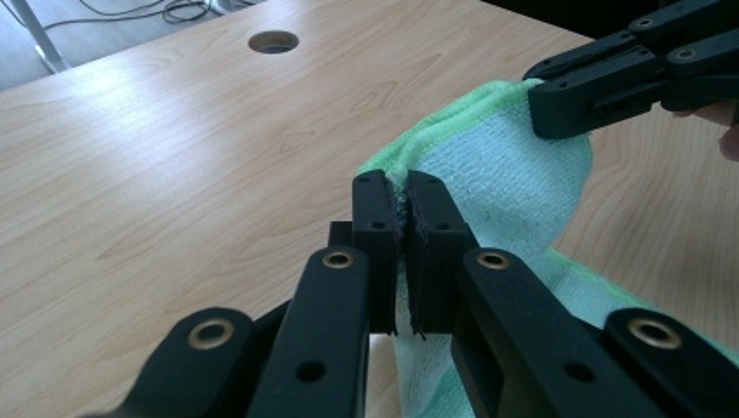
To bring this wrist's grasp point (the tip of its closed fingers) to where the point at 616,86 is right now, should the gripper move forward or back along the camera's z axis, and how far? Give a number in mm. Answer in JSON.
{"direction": "forward", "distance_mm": 21}

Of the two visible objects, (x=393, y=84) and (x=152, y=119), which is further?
(x=393, y=84)

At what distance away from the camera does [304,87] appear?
321 millimetres

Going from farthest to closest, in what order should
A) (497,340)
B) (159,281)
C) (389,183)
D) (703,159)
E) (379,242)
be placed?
(703,159)
(159,281)
(389,183)
(379,242)
(497,340)

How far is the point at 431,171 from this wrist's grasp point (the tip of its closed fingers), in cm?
1.7

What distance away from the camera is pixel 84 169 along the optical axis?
0.815 feet

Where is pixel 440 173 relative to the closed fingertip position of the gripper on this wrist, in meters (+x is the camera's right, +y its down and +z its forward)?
(0.012, -0.013, 0.007)

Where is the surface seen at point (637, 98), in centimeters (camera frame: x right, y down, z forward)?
(9.5, -3.9, 13.3)

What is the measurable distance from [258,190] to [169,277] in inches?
2.89

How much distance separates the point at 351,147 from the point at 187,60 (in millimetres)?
192

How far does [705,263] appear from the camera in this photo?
0.220 m

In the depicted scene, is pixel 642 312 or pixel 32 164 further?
pixel 32 164

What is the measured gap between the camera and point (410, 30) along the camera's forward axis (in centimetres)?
40.2

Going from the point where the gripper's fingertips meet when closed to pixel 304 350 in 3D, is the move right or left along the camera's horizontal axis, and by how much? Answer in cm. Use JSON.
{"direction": "left", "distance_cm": 1.9}

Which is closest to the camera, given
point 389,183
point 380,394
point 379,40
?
point 389,183

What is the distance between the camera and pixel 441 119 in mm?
129

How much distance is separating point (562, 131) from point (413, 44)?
0.275 m

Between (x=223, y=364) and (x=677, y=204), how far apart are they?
301mm

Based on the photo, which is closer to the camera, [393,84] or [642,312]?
[642,312]

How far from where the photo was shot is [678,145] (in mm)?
293

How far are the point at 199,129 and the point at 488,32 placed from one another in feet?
1.036

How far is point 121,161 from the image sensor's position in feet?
0.835

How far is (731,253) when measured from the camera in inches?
8.90

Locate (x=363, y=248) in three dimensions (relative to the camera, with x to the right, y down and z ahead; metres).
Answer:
(-0.001, 0.008, 0.082)

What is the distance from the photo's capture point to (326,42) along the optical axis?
0.377 metres

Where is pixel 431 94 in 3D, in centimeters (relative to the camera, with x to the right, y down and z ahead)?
(5.3, -9.8, 32.3)

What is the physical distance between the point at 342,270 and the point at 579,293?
176mm
